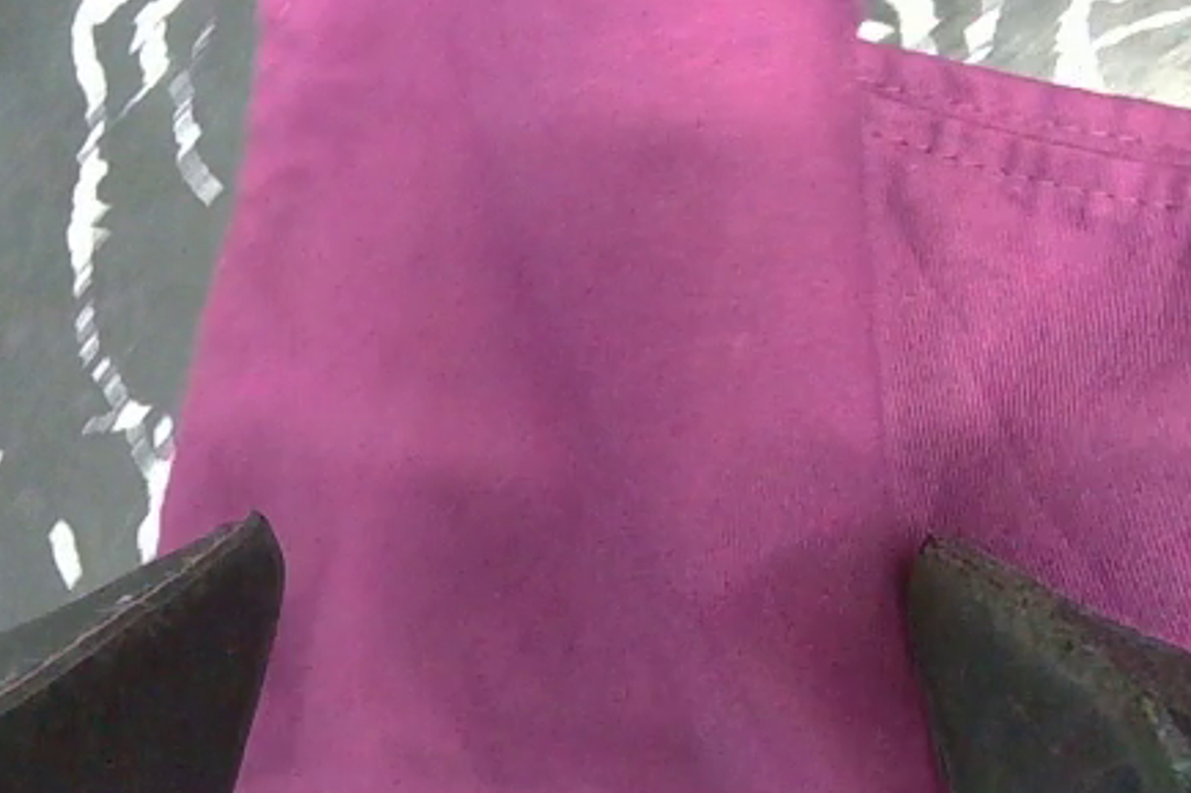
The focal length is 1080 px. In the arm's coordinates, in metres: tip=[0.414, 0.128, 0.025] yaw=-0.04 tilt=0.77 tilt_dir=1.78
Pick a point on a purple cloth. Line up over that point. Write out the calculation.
Purple cloth: pixel (649, 300)
Spot straight below the gripper: (586, 561)
Error right in the image ≈ 0.010 m
Error up in the image ≈ 0.035 m
Image right, in the arm's axes = (cos(yaw), sin(yaw)) = (cos(-0.04), sin(-0.04)) = (0.999, -0.040)
Image up, in the arm's axes = (-sin(yaw), cos(yaw)) = (0.040, 0.999)
Move = error right * image right + error up * image up = 0.010 * (0.999, -0.040) + 0.035 * (0.040, 0.999) = (0.011, 0.035) m
Target = tip + move = (0.414, 0.128) + (0.011, 0.035) = (0.425, 0.163) m
Length of the move = sqrt(0.011^2 + 0.035^2) = 0.037 m
Already lined up (within 0.02 m)? 0.037 >= 0.02, so no
